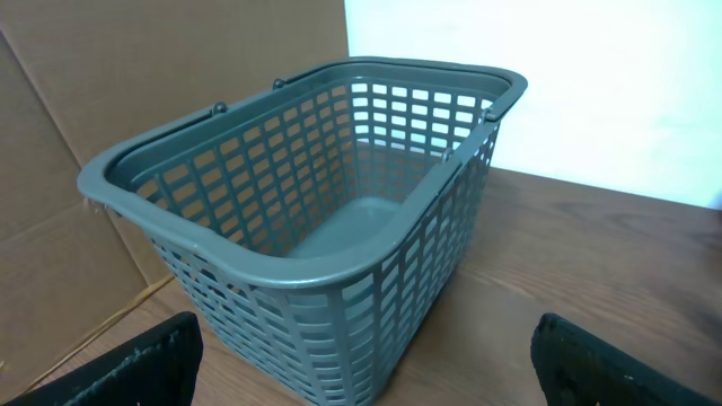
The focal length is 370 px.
Input: What is the depth separation between the spot at (531,390) and the spot at (657,103), the farther of the two (metres)? No need to be exact. Tell me briefly.
Output: Around 0.20 m, I think.
Input: The spot at (394,338) is how far from the camera (metres)? No need to be exact. Answer in a sentence.
Output: The camera is 0.36 m from the spot at (394,338).
Input: How far does the spot at (531,390) sit from the spot at (161,204) (metres)? No need to be exact. Tell me briefly.
Output: About 0.45 m, straight-line.
Input: How much distance separates the camera from the spot at (593,105) (metres)? No need to be exact. Tell me briefly.
Output: Roughly 0.66 m from the viewpoint.
